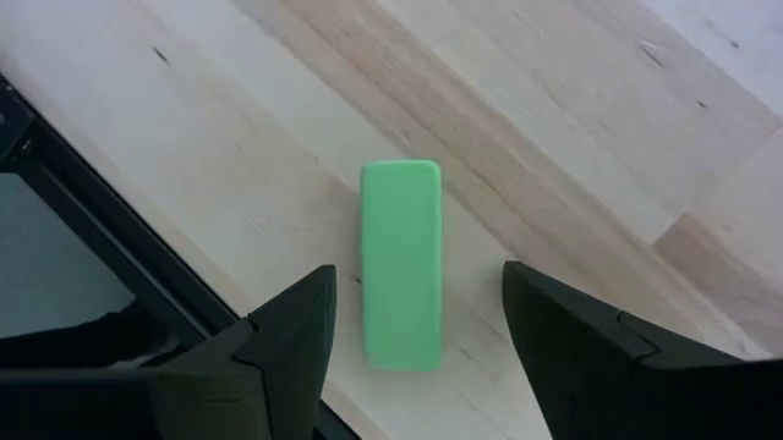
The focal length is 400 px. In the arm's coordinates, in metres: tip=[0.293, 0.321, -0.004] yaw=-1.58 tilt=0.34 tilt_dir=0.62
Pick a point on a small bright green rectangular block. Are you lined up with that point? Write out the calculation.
Small bright green rectangular block: pixel (400, 182)
Spot straight below the gripper: (427, 285)
Error right in the picture ≈ -0.007 m
Error up in the picture ≈ 0.028 m
Picture right, in the arm's axes = (cos(yaw), sin(yaw)) = (cos(-1.58), sin(-1.58)) = (-0.009, -1.000)
Picture up, in the arm's axes = (-sin(yaw), cos(yaw)) = (1.000, -0.009)
Move = error right × picture right + error up × picture up = -0.007 × (-0.009, -1.000) + 0.028 × (1.000, -0.009) = (0.028, 0.007) m
Target = tip + move = (0.293, 0.321) + (0.028, 0.007) = (0.321, 0.328) m
Length of the move = √(0.028² + 0.007²) = 0.029 m
Lined up (within 0.02 m)? 0.029 ≥ 0.02, so no
